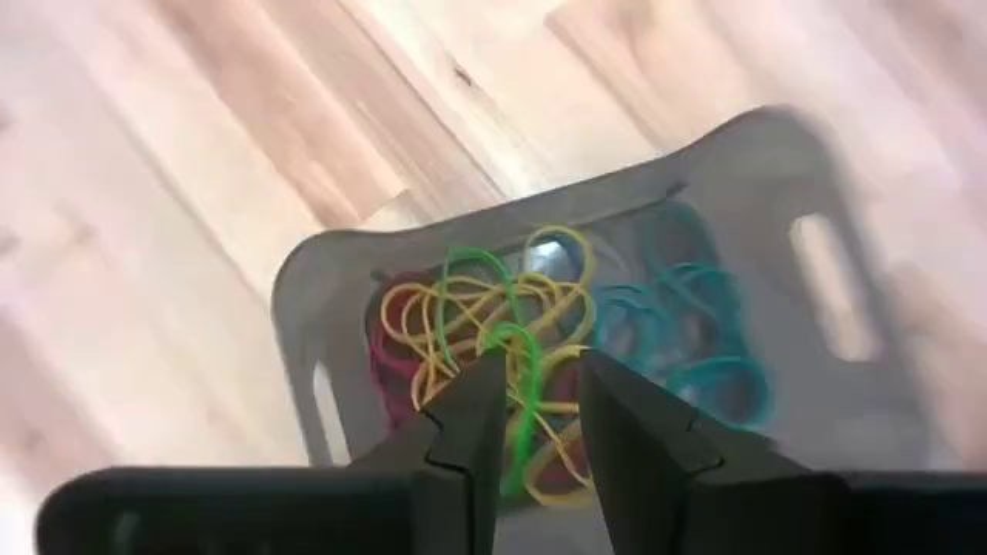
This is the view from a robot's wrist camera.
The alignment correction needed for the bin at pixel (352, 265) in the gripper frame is 8.1 centimeters left and 2.3 centimeters down.
